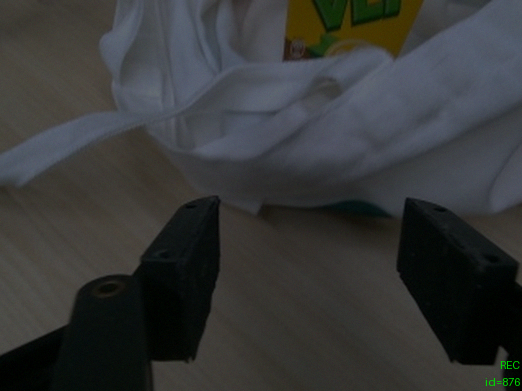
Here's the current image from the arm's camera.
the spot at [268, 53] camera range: 22.7 cm.
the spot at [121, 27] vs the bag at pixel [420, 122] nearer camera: The bag at pixel [420, 122].
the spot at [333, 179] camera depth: 13.8 cm.
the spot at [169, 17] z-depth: 21.4 cm.
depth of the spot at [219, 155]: 13.8 cm.
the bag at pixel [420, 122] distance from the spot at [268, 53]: 13.2 cm.
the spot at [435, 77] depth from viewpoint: 12.3 cm.
